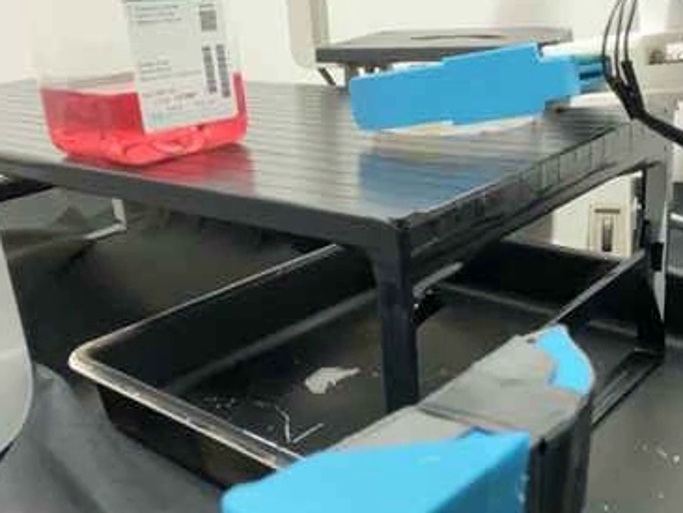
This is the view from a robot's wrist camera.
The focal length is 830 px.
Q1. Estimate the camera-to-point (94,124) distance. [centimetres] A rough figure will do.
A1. 39 cm

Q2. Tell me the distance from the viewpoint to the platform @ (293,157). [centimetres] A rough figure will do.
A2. 37 cm

